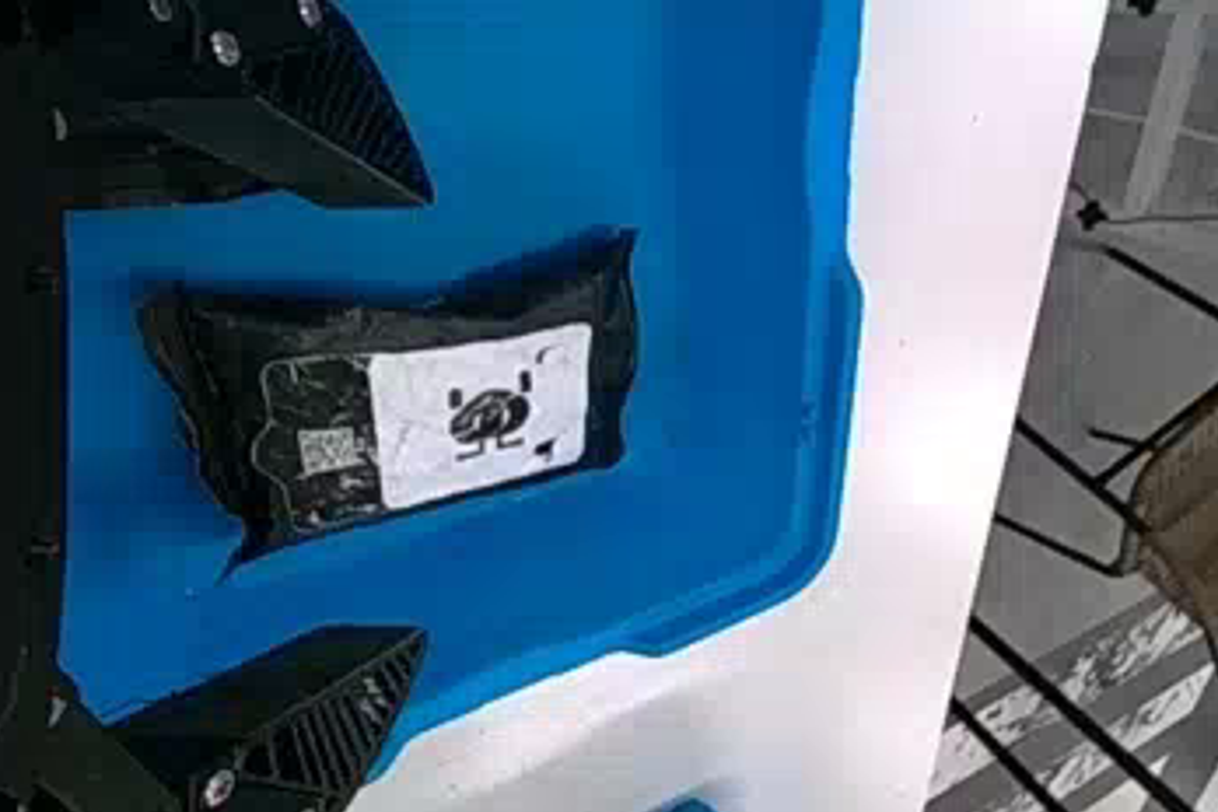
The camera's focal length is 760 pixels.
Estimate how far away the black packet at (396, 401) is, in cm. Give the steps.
True span: about 12.9 cm
Opposite edges: (186, 429), (630, 370)
Span in the image = sqrt((630 - 186)^2 + (429 - 370)^2) = 448 px
Depth = focal length * true span / span in the image = 760 * 12.9 / 448 = 21.9 cm
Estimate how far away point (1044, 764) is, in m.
3.115
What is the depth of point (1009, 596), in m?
2.284
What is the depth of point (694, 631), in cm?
26.1
